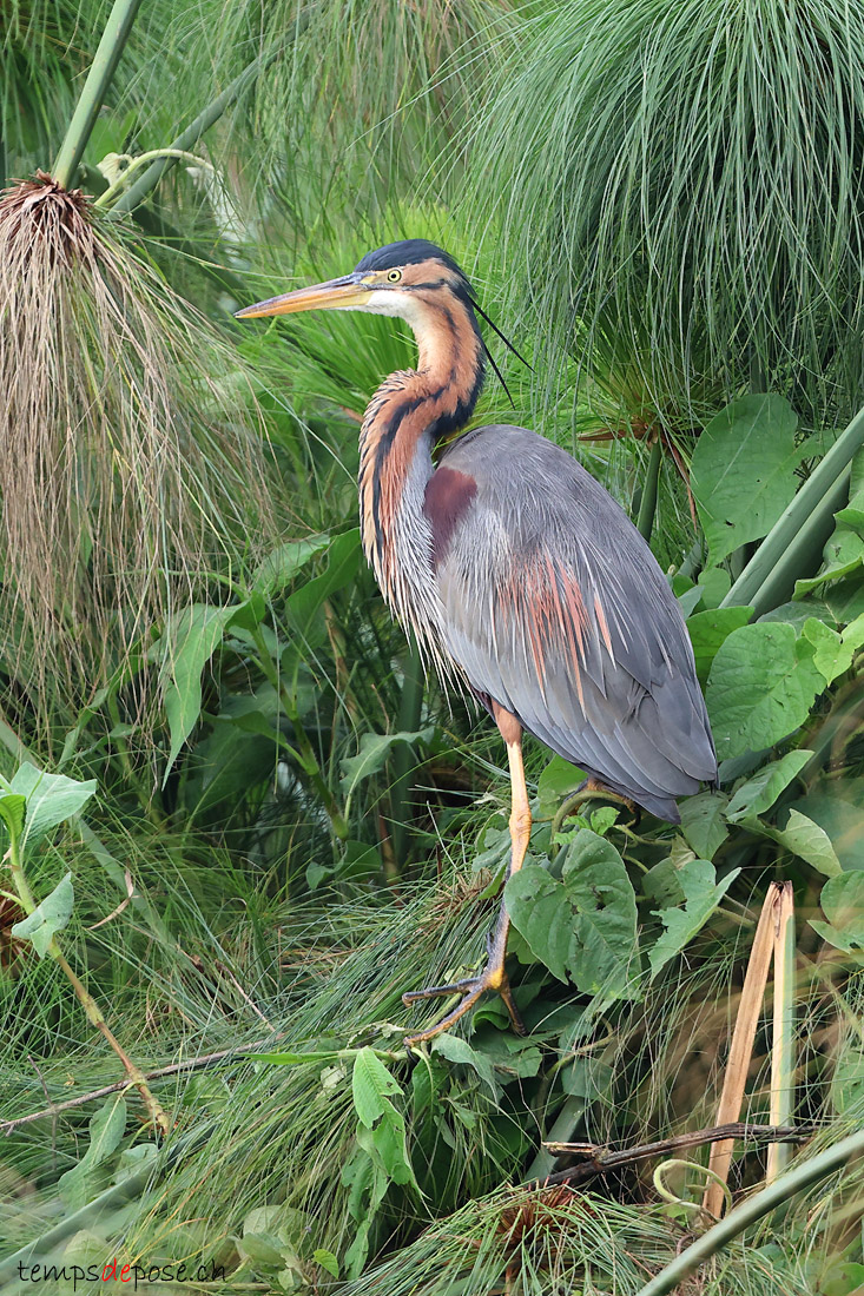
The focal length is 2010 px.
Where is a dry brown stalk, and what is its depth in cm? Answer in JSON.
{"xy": [740, 1046], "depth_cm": 172.4}
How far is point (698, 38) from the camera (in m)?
1.993
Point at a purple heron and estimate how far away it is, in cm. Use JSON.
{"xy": [510, 569], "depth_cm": 204.9}
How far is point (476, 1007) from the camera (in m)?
1.903
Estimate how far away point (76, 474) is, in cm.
206.6
